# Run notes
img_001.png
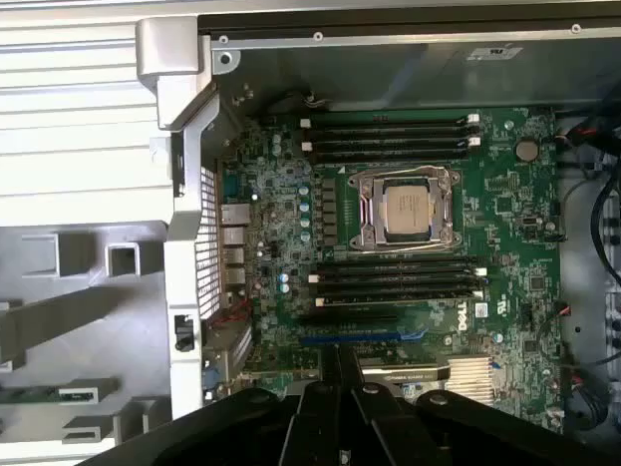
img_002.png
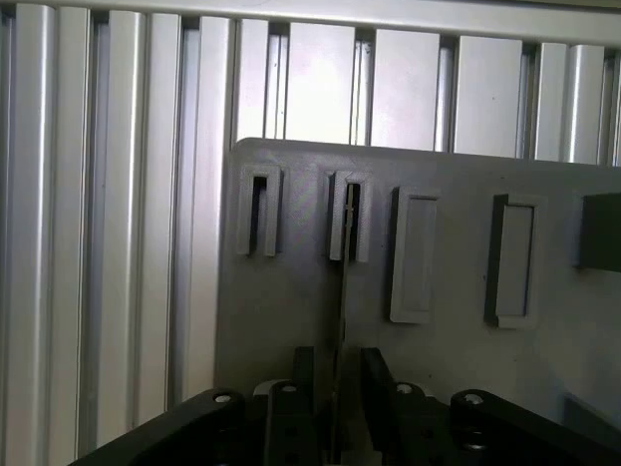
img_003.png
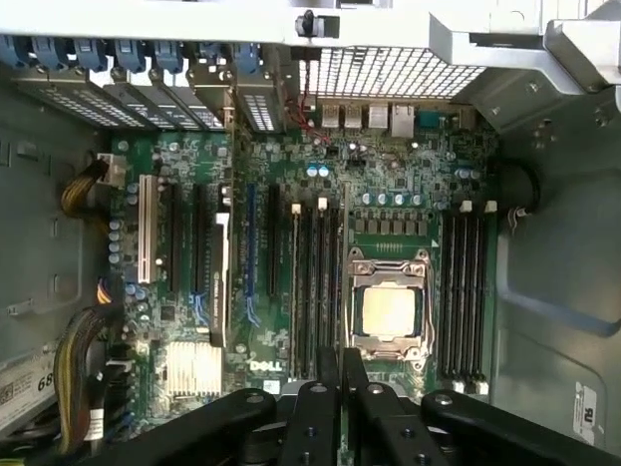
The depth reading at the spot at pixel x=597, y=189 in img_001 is 35.4 cm.
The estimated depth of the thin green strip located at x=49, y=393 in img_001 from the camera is 35.7 cm.
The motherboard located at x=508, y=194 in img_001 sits 35.7 cm from the camera.
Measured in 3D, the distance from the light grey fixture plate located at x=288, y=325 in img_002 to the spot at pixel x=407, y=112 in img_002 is 11.1 cm.
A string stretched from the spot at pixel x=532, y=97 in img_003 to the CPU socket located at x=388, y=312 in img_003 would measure 18.4 cm.
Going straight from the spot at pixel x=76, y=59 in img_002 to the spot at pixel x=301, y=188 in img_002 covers 11.6 cm.
